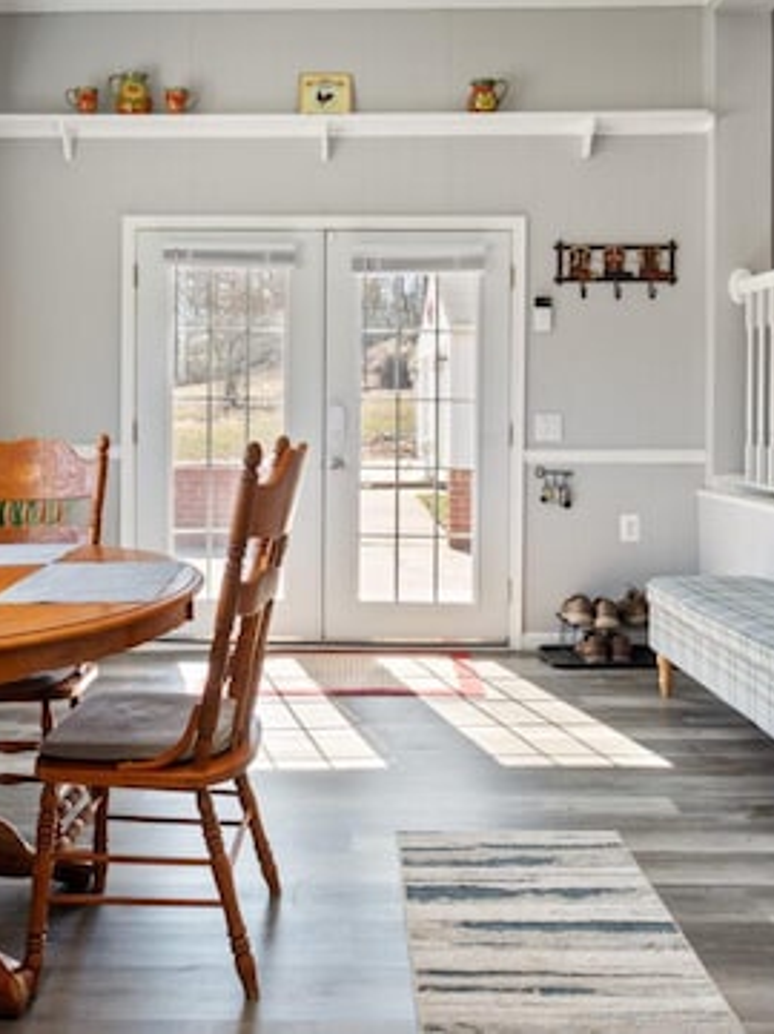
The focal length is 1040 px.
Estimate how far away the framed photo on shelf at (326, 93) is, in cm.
461.3
